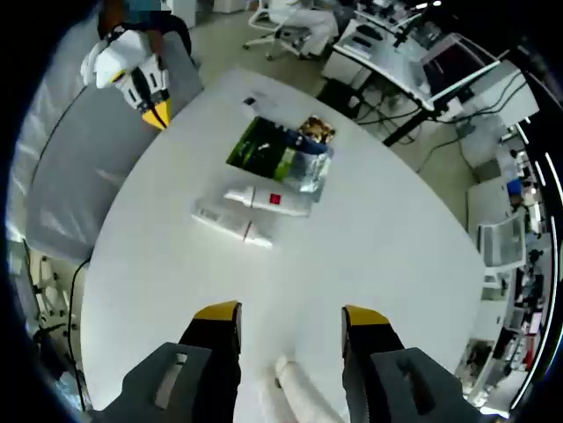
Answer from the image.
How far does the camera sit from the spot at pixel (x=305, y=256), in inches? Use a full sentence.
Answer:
Looking through the camera, the spot at pixel (x=305, y=256) is about 10.9 inches away.
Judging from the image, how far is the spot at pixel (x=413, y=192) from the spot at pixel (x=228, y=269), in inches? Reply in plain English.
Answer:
Straight-line distance, the spot at pixel (x=413, y=192) to the spot at pixel (x=228, y=269): 16.7 inches.
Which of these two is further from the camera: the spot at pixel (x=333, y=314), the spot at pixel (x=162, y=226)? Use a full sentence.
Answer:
In this photo, of the spot at pixel (x=333, y=314) and the spot at pixel (x=162, y=226), the more distant one is the spot at pixel (x=333, y=314).
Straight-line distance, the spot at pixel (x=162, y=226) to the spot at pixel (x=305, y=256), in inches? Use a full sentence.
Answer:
The 3D distance between the spot at pixel (x=162, y=226) and the spot at pixel (x=305, y=256) comes to 8.7 inches.
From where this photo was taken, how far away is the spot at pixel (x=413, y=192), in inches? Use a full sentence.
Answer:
Relative to the camera, the spot at pixel (x=413, y=192) sits at a depth of 14.9 inches.
